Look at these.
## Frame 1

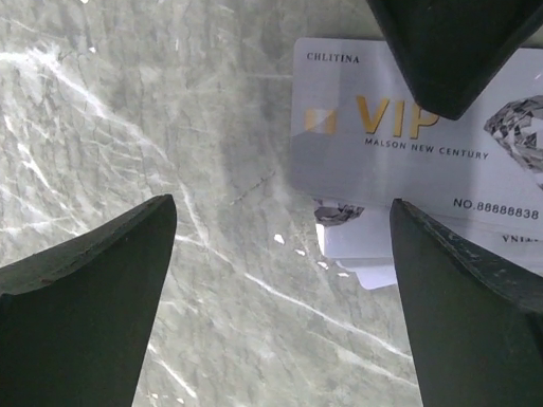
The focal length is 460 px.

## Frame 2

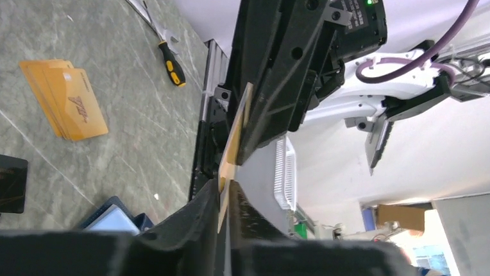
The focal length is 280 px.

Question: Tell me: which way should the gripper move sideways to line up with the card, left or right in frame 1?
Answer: right

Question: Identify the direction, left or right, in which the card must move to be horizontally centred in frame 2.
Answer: right

